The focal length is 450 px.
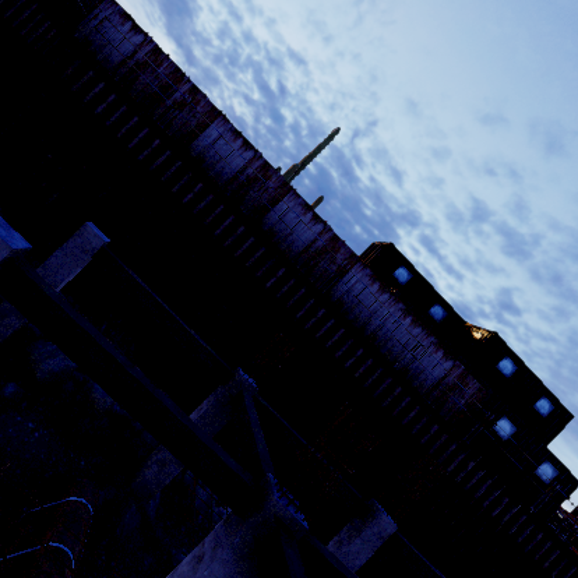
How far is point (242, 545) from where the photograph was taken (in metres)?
5.86

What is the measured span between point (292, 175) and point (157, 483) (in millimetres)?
21384

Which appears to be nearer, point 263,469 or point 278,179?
point 263,469

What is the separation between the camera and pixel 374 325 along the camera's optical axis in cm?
1893

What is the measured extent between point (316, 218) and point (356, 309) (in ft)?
13.3

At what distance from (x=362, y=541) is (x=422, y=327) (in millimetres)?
9555

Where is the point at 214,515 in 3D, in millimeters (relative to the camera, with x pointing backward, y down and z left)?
(-14035, 6781, 2286)

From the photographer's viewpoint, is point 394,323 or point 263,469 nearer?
point 263,469

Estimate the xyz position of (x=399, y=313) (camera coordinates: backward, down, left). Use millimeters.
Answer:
(-19057, 903, -4538)

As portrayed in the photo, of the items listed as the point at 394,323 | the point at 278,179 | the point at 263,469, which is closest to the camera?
the point at 263,469

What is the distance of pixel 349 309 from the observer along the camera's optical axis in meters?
18.6

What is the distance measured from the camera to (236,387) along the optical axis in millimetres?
10754

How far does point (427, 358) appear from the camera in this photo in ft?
64.1

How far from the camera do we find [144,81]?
52.3 ft

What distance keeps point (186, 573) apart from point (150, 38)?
16.8 m

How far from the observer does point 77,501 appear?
8603 millimetres

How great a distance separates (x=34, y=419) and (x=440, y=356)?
1547 centimetres

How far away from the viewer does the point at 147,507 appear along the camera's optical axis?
1113 cm

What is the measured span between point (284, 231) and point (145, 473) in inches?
402

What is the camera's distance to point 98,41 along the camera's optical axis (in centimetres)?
1542

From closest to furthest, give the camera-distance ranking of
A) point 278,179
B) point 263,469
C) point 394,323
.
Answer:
point 263,469
point 278,179
point 394,323

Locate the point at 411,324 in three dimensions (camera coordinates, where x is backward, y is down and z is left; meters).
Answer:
(-19.22, 1.37, -5.02)
